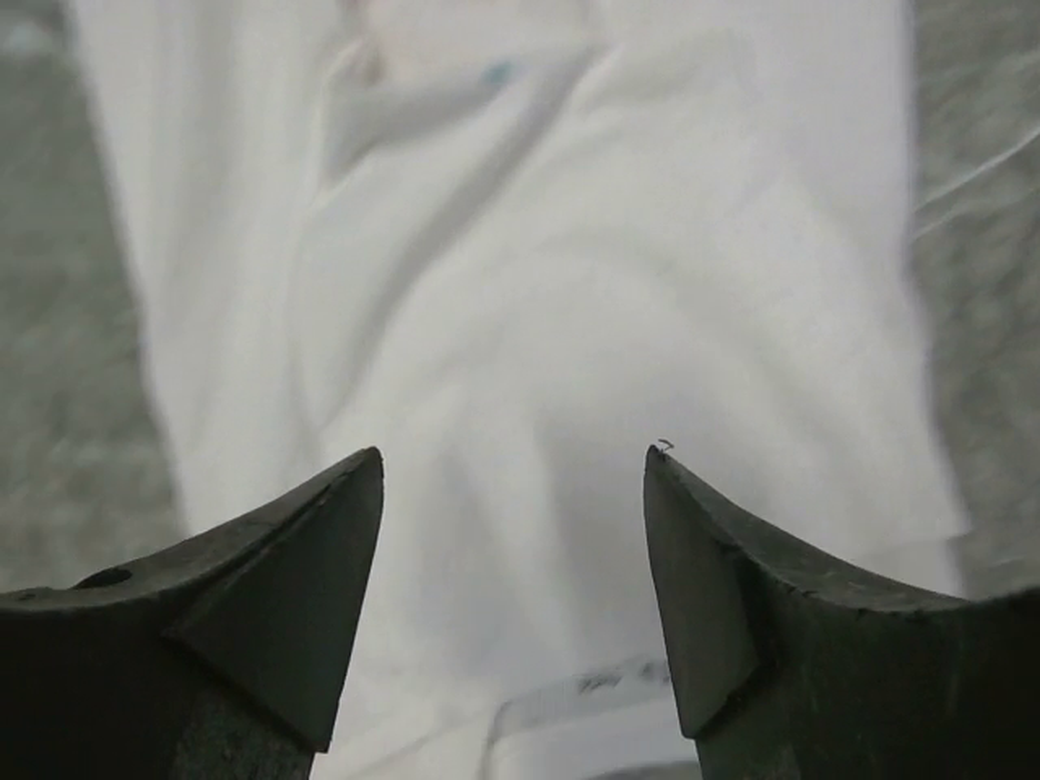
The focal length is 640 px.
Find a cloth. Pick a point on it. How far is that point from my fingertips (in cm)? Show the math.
Where the fingertips would meet: at (509, 466), depth ≈ 14.9 cm
Cloth: at (507, 242), depth ≈ 21.6 cm
Ahead = object depth − fingertip depth = 21.6 − 14.9 = 6.7 cm
Right of the fingertips ≈ -0.3 cm
Down from the fingertips ≈ -6.7 cm
Straight-line distance = √(ahead² + right² + down²) = √(6.7² + (-0.3)² + (-6.7)²) = 9.5 cm
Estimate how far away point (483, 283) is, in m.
0.219
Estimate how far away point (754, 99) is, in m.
0.203
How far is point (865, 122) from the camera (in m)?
0.202
